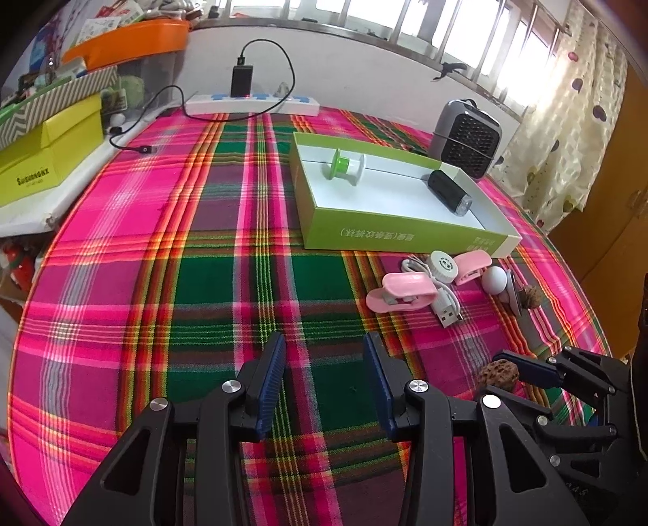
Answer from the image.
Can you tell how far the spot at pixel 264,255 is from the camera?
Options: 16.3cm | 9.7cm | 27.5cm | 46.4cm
16.3cm
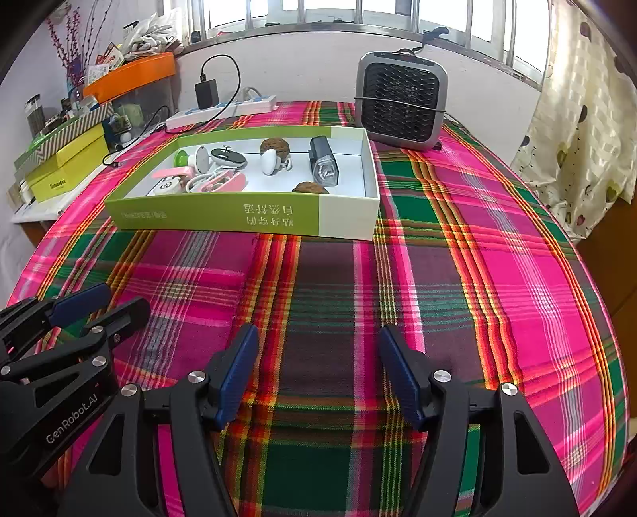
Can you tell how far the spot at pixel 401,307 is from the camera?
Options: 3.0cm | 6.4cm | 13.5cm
13.5cm
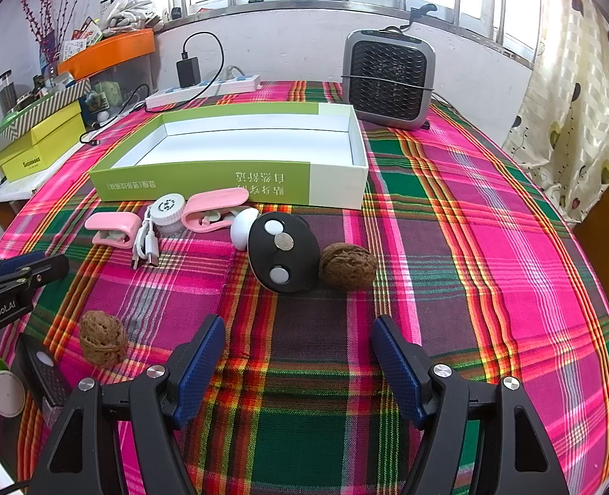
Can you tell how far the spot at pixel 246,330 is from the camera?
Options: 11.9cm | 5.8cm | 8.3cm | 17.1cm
11.9cm
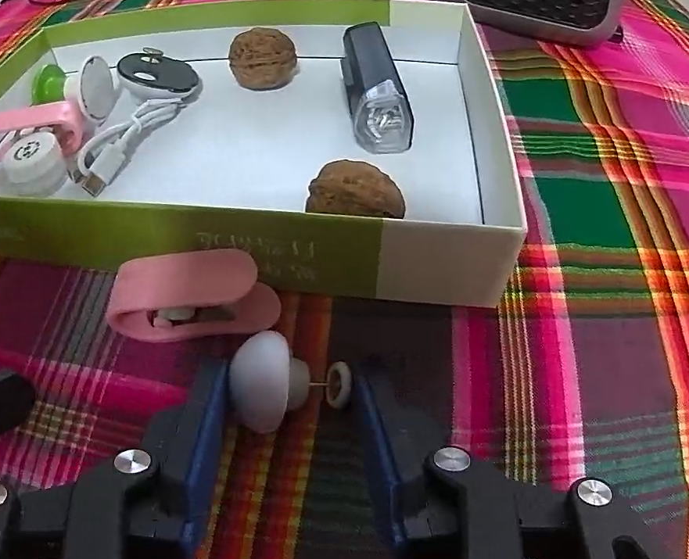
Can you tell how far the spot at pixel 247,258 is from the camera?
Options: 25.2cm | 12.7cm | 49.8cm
12.7cm
